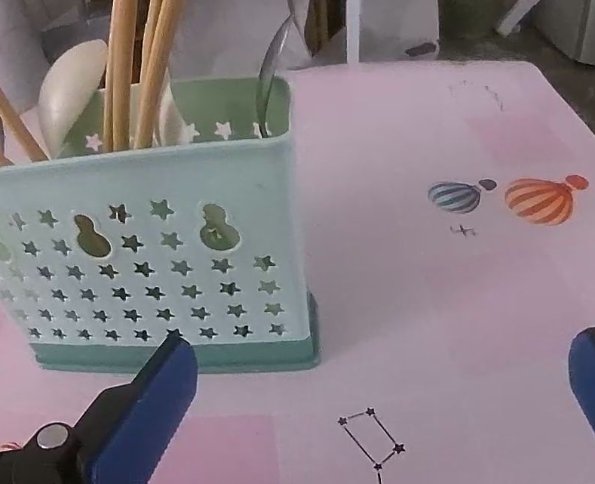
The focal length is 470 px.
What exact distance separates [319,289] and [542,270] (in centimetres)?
15.1

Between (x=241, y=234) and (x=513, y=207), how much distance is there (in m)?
0.238

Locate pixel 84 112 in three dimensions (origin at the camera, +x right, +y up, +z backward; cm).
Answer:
(-11.3, 6.4, -21.8)

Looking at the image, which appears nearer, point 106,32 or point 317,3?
point 106,32

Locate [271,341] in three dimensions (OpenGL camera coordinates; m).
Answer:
(-0.015, -0.052, -0.241)

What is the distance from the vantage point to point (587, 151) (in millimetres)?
384

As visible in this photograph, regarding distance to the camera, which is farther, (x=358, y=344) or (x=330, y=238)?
(x=330, y=238)

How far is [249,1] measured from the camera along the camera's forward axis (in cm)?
142.9

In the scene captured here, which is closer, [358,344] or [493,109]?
[358,344]

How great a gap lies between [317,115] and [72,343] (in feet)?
1.038

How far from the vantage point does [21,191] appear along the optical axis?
172 mm

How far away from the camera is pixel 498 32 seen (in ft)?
6.133

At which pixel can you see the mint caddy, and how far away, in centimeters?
(135, 256), 19.6 centimeters

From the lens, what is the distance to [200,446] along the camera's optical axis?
22.1cm

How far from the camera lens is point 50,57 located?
4.098 ft

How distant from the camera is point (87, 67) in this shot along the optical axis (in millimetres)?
216

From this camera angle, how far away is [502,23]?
72.31 inches

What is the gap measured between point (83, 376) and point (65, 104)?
156 mm
